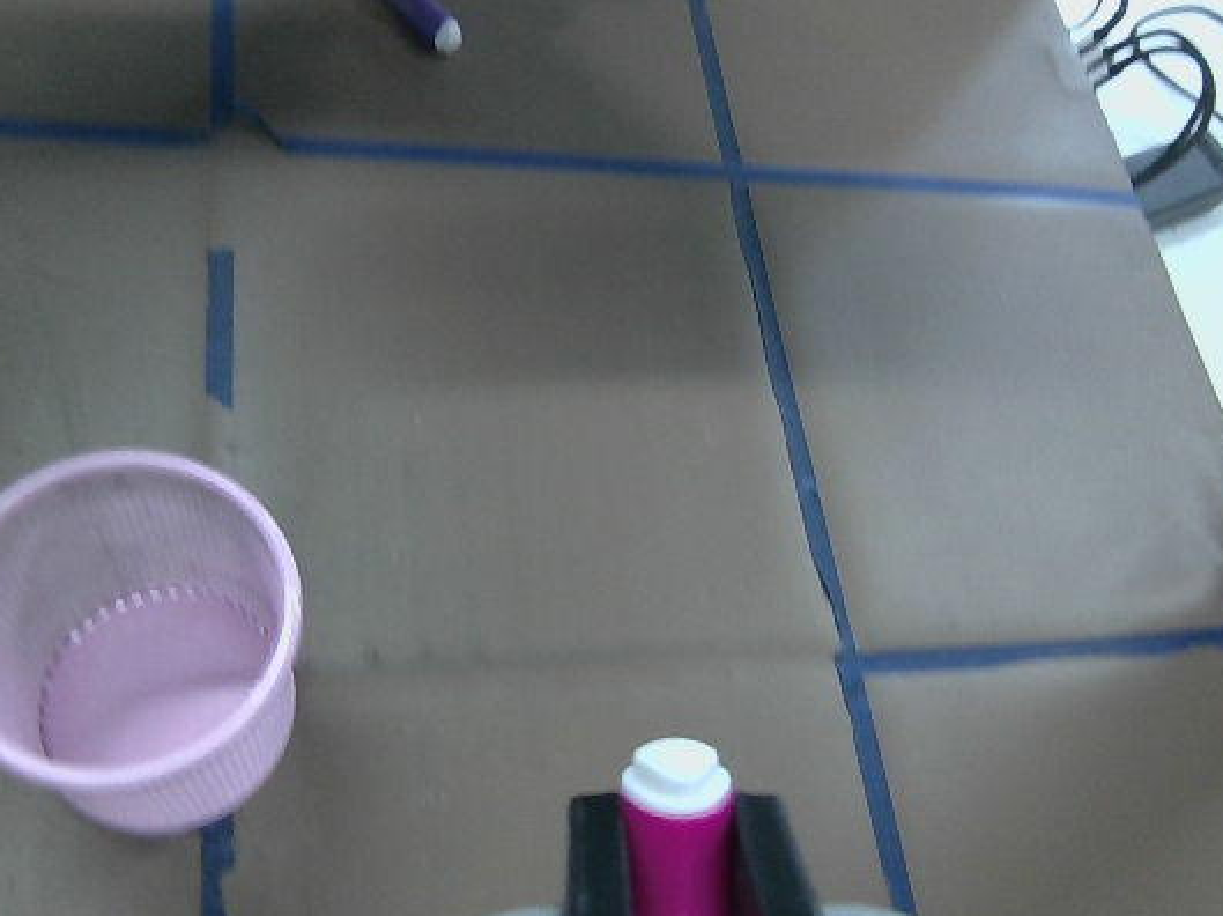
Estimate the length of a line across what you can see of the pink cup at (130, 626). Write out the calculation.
True span ≈ 8.9 cm
Edge pixels: (42, 784), (218, 472)
Apparent span = √((218 - 42)² + (784 - 472)²) = 358 px
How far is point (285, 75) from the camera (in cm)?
48.8
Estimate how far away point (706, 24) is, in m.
0.57
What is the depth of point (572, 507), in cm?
42.8
